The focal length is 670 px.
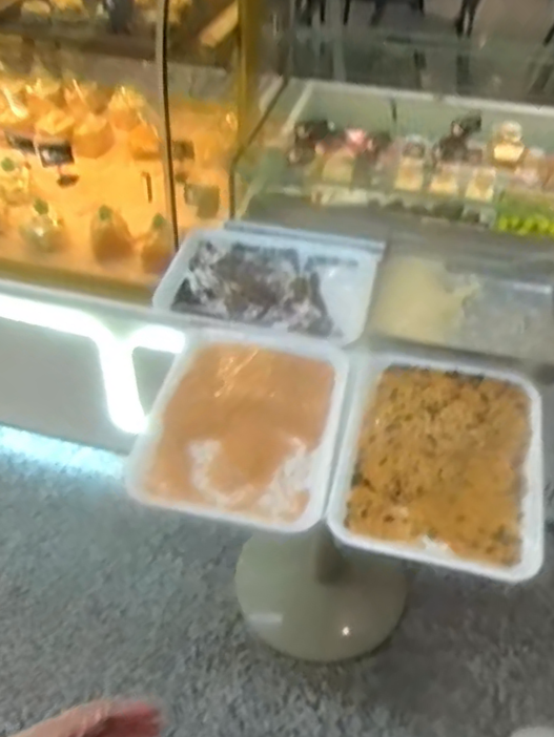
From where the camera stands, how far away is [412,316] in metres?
1.274

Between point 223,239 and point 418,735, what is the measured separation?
45.66 inches

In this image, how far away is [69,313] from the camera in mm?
1712

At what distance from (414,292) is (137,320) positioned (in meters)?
0.735

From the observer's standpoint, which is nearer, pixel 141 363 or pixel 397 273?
pixel 397 273

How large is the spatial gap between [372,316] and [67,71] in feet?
5.708

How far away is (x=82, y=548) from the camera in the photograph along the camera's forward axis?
70.95 inches

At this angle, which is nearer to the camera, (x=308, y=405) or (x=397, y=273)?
(x=308, y=405)

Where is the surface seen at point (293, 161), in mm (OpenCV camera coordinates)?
(41, -524, 1769)

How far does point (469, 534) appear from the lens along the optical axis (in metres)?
0.919

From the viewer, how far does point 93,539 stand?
182.6 centimetres

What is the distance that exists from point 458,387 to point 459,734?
840 millimetres

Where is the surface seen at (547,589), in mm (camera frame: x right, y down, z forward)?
(709, 581, 1749)

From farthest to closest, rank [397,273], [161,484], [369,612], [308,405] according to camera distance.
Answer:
[369,612]
[397,273]
[308,405]
[161,484]

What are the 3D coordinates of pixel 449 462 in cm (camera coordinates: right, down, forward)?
(25.8, 14.2, 100.9)

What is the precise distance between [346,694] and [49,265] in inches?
49.43

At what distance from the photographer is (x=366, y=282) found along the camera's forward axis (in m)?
1.325

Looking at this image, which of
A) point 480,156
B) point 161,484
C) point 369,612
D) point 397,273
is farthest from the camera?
point 480,156

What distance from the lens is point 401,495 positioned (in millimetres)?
964

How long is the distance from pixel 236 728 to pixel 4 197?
59.68 inches

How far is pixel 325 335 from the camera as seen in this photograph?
1246mm

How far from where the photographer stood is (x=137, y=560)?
68.92 inches

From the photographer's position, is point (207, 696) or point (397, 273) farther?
point (207, 696)
